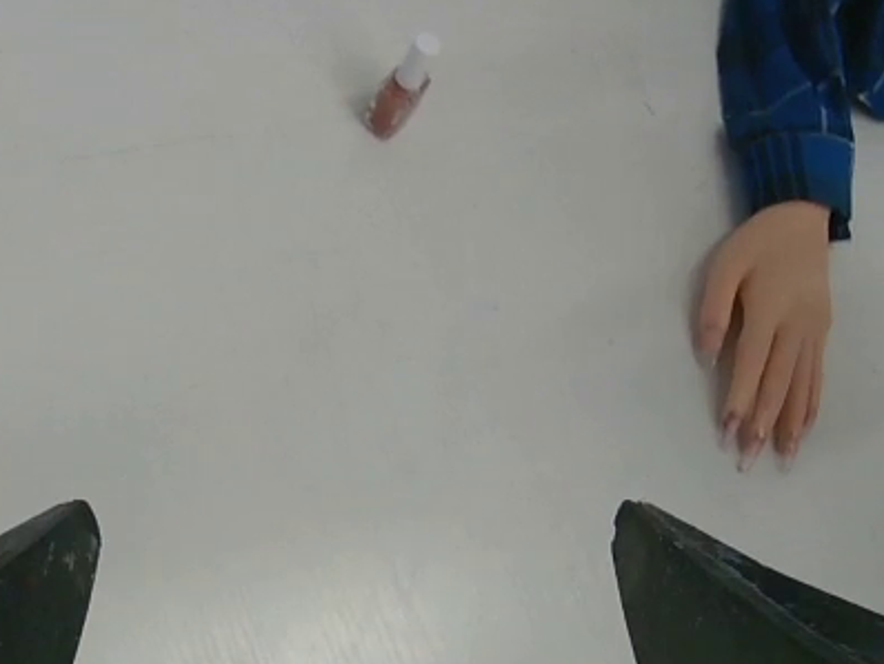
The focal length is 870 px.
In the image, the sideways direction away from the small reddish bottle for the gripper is left.
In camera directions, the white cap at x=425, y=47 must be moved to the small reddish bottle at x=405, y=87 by 1.0 cm left, 1.6 cm down and 1.7 cm forward.
